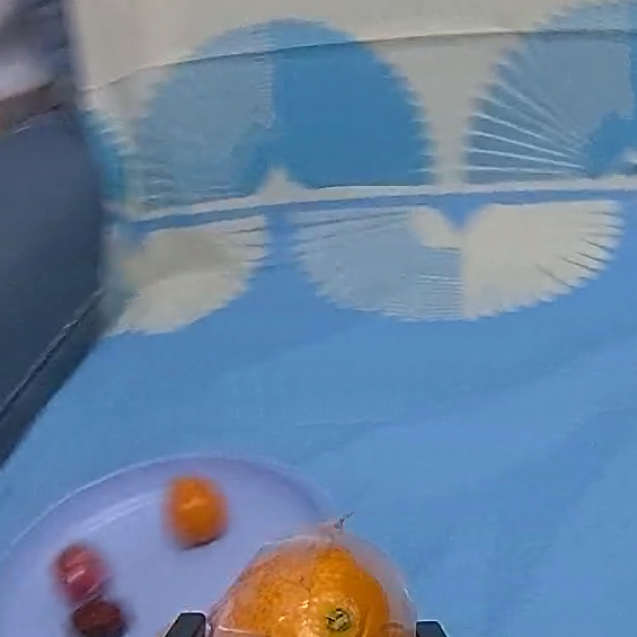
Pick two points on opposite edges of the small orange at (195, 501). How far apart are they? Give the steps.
Actual size ≈ 3.9 cm
Endpoints: (195, 476), (195, 546)
Size in pixels = 546 - 476 = 70 px
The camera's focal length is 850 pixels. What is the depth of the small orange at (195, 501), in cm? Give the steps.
Distance = focal length × actual size / size in pixels = 850 × 3.9 / 70 = 47.4 cm
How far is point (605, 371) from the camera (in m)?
0.51
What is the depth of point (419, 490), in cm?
46.6
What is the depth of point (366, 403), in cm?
54.5
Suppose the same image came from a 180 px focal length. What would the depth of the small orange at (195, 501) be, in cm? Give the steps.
Distance = focal length × actual size / size in pixels = 180 × 3.9 / 70 = 10.0 cm
